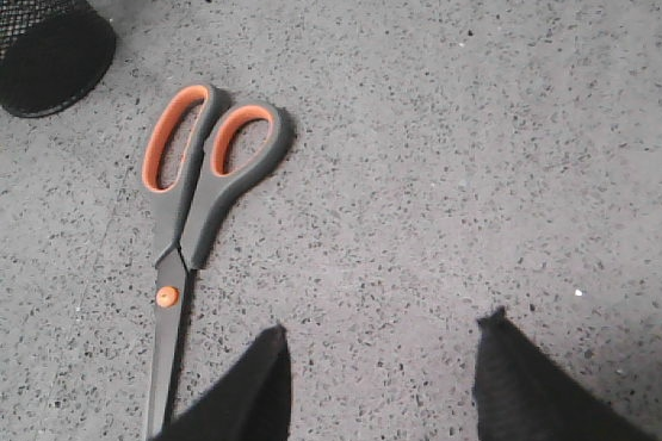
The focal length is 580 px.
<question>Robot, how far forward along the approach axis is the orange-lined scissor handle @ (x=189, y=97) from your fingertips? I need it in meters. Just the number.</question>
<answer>0.227</answer>
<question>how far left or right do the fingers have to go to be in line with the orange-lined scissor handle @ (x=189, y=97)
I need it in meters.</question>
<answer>0.106 to the left</answer>
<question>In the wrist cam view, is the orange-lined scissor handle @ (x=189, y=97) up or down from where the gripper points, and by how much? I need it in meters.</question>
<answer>0.014 up</answer>
